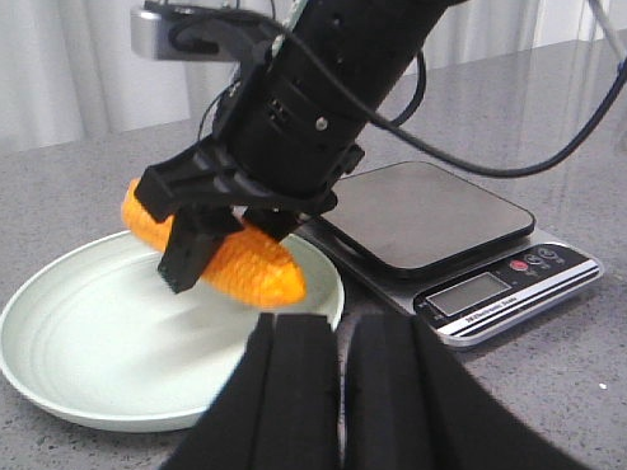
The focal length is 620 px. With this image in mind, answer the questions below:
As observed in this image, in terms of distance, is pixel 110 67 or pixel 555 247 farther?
pixel 110 67

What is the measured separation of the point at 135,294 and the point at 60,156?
307 millimetres

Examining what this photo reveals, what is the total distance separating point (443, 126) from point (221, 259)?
1.416ft

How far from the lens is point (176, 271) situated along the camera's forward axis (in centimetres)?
35.4

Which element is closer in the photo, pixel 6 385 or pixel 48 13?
pixel 6 385

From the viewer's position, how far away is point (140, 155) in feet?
2.184

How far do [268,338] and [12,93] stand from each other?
65.3cm

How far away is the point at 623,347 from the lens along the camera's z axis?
0.365 metres

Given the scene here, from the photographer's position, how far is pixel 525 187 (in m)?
0.561

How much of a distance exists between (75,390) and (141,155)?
36.4 centimetres

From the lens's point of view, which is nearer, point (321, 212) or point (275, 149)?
point (275, 149)

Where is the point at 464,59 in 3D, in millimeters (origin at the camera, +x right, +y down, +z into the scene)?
(248, -289, 1006)

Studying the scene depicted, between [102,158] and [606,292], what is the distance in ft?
1.634

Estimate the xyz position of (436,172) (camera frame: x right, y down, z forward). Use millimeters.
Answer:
(105, -54, 524)

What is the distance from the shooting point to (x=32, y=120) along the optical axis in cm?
67.8

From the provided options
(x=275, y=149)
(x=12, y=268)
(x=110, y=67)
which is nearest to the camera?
(x=275, y=149)

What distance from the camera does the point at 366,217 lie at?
0.470 m

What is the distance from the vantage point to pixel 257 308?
0.376 meters

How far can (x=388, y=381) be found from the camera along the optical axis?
0.096 metres

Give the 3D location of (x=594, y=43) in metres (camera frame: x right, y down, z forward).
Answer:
(0.490, -0.334, 1.062)

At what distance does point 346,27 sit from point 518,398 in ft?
0.694

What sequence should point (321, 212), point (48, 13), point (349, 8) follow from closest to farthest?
1. point (349, 8)
2. point (321, 212)
3. point (48, 13)

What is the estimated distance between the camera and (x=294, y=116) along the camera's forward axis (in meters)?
0.300
